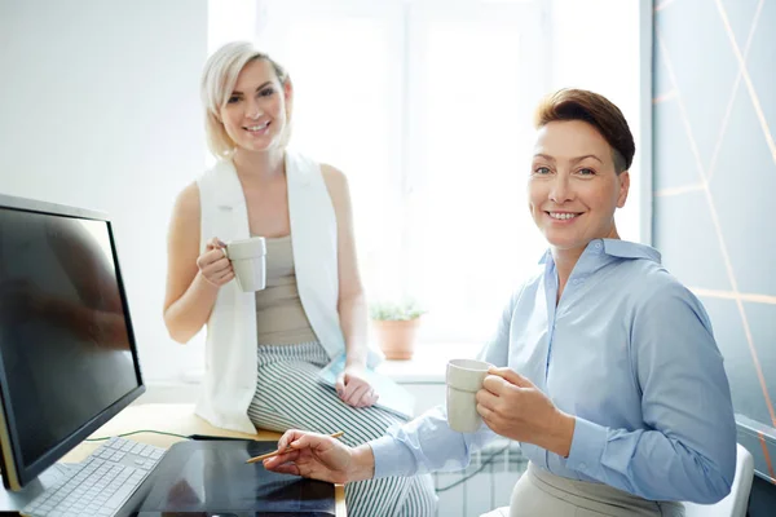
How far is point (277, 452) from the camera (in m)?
1.022
